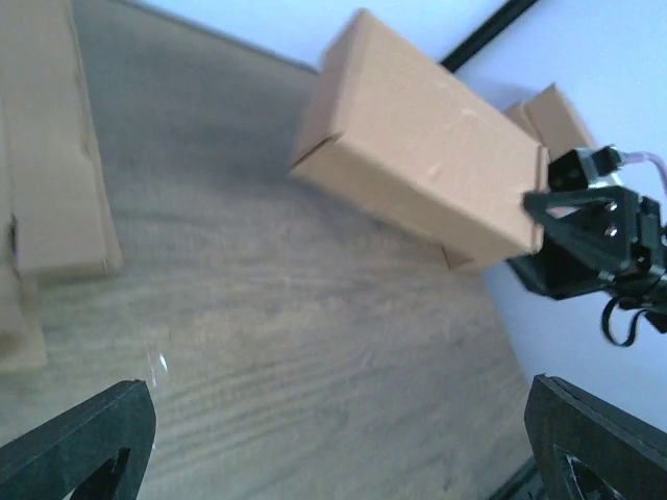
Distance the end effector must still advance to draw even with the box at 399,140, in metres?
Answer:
approximately 0.173 metres
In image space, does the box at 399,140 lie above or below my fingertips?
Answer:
above
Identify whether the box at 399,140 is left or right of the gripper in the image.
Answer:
right
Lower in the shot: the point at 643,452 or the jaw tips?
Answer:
the point at 643,452
